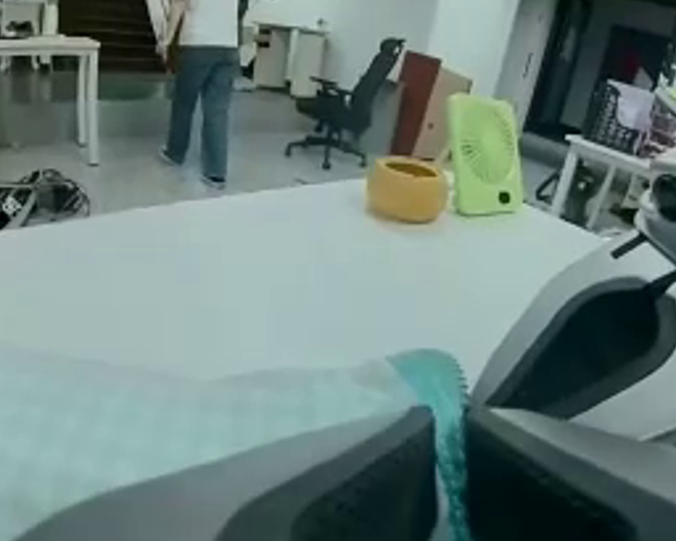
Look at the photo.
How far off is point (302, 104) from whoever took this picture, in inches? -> 123.8 inches
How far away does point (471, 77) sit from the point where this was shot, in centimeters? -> 358.7 centimeters
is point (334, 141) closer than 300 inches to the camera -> yes
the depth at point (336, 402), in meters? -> 0.211 meters
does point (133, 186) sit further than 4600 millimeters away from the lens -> no
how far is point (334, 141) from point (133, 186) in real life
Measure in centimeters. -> 163.0 centimeters
